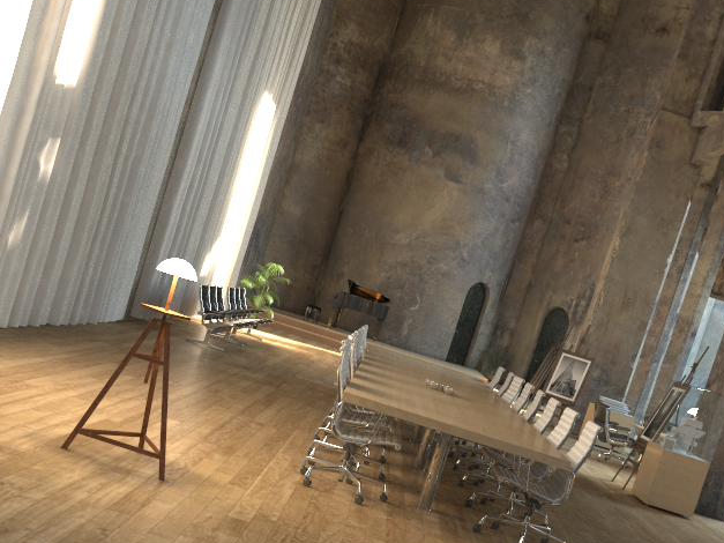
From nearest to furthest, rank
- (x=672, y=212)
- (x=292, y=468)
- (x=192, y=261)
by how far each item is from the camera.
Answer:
1. (x=292, y=468)
2. (x=192, y=261)
3. (x=672, y=212)

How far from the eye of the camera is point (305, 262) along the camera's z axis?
27474mm

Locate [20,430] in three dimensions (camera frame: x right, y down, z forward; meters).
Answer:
(-2.08, 0.97, 6.21)

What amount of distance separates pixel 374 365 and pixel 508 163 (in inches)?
685

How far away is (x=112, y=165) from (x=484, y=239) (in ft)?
52.8

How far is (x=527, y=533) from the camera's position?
7.81 m

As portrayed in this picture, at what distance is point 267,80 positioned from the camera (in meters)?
19.2

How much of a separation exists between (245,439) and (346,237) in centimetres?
1934

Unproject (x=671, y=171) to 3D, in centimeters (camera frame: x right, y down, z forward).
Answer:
(599, -192, 1976)

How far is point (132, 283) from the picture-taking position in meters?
14.1

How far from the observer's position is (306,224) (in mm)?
27232

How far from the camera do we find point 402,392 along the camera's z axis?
805 cm

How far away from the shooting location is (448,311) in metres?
26.5

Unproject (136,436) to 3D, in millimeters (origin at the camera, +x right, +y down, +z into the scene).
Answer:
(-1440, 1054, 6482)

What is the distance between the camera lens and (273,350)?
17.6 metres

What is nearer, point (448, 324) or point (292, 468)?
point (292, 468)

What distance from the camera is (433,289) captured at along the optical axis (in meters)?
26.3

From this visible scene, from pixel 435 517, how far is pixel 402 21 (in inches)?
878

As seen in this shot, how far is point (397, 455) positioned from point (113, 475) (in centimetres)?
446

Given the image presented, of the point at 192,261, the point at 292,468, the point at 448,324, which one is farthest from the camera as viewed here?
the point at 448,324

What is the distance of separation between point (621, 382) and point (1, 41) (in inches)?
568

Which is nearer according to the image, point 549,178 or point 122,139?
point 122,139

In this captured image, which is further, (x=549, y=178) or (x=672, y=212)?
(x=549, y=178)
